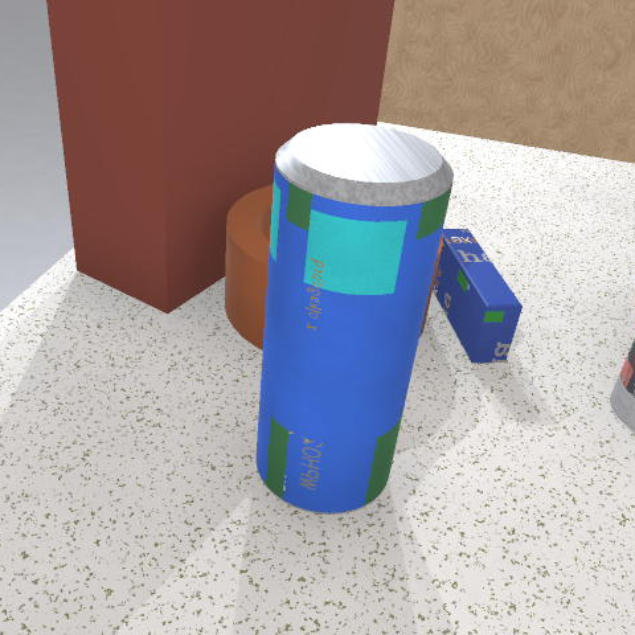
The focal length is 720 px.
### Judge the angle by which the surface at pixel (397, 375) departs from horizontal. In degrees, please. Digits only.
90

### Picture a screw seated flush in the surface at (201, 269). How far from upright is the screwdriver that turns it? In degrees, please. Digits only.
90

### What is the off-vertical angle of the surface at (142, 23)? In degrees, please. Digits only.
0

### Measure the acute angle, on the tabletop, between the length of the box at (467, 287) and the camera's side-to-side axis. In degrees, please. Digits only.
81

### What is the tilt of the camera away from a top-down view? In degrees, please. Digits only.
56

